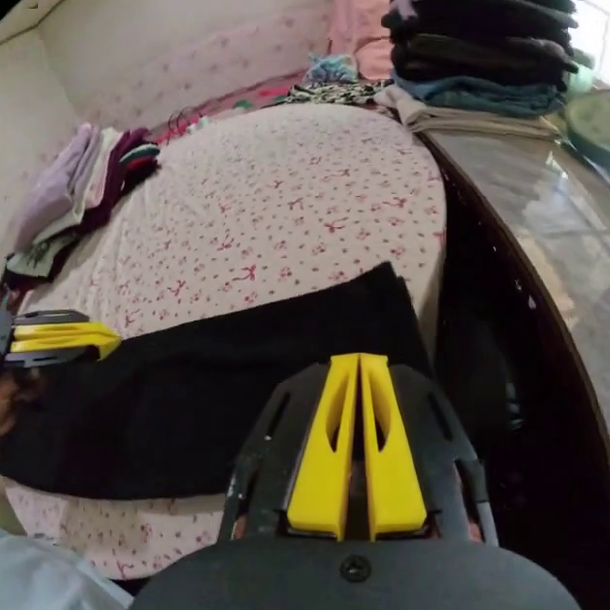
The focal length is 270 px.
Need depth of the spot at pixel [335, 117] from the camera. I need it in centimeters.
~62.8 cm
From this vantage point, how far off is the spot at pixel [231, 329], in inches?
~11.3 in
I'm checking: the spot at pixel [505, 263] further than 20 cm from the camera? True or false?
true
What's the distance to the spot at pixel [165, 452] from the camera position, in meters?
~0.231 m
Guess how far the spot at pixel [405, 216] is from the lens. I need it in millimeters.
~331 mm
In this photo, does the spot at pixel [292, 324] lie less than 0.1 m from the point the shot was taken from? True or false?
false
